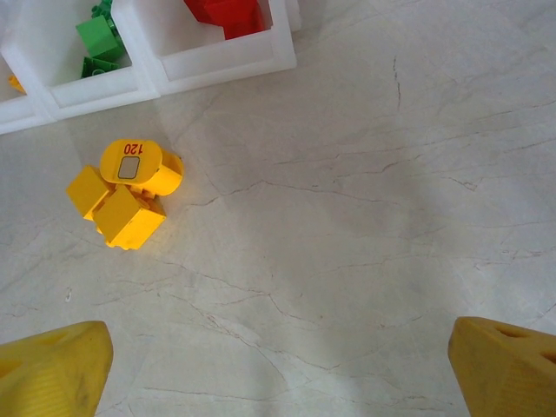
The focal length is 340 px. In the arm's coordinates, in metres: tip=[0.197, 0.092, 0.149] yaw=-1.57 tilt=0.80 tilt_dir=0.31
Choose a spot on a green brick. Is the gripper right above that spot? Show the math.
Green brick: at (105, 47)
Going straight down, the gripper lands at: (345, 323)
Gap right in the image ≈ -0.207 m
Gap up in the image ≈ 0.253 m
Image right, in the arm's axes = (cos(yaw), sin(yaw)) = (cos(-1.57), sin(-1.57)) = (0.001, -1.000)
Image up, in the arm's axes = (-sin(yaw), cos(yaw)) = (1.000, 0.001)
Move = gap right × image right + gap up × image up = -0.207 × (0.001, -1.000) + 0.253 × (1.000, 0.001) = (0.253, 0.207) m
Goal = tip + move = (0.197, 0.092) + (0.253, 0.207) = (0.450, 0.299) m
Distance to move = √(0.253² + 0.207²) = 0.327 m
Lined up (within 0.02 m)? 0.327 ≥ 0.02, so no
